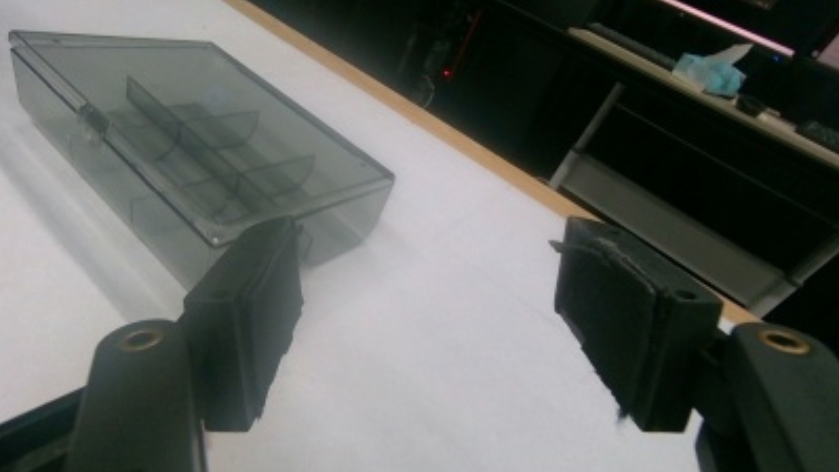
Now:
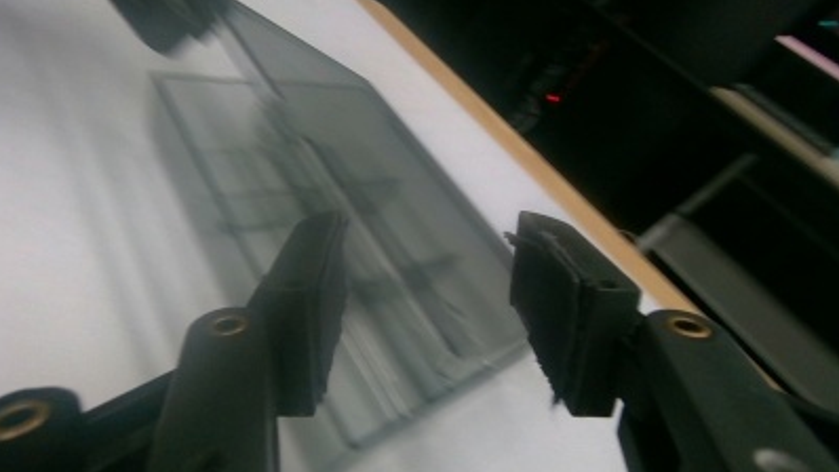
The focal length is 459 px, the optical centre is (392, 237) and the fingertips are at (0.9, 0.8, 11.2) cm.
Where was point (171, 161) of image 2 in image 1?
[49, 124]
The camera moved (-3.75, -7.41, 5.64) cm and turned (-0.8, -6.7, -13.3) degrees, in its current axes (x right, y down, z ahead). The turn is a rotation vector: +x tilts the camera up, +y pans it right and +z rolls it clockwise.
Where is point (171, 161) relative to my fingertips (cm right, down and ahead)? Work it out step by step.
Match in image 1: (49, 124)
Lens distortion: small
Without the rotation = (49, 124) rotated by (0.8, 6.7, 13.3) degrees = (157, 61)
Parallax in y = 61 - 161 = -100 px
Pixels from centre = 61 - 237 = -176 px
Depth = (focal length × move down - pixels from centre × move ahead) / parallax = (459 × (-7.41) - (-176) × 5.64) / (-100) = (-3401.19 - (-992.64)) / (-100) = -2408.55 / (-100) = 24.1 cm
Right of the camera = (x - centre x) × depth / focal length = (171 - 392) × 24.1 / 459 = -11.6 cm
Down from the camera = (y - centre y) × depth / focal length = (161 - 237) × 24.1 / 459 = -4.0 cm
From the fingertips = (right, down, depth) - fingertips = (-11.6, -4.0, 24.1) - (0.9, 0.8, 11.2) = (-12.5, -4.8, 12.9) cm
Between the fingers? no
